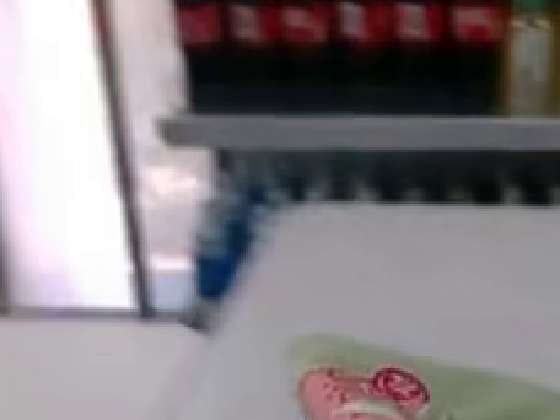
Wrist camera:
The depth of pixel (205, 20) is 1.091 m.
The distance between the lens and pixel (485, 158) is 1.290 m.
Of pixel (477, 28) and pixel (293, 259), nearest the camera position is pixel (293, 259).
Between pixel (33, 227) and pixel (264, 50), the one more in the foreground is pixel (264, 50).
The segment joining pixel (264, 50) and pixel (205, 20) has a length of 0.083 m.
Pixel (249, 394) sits 0.363 m from the camera.
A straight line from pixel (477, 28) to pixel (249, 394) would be 0.780 m long.
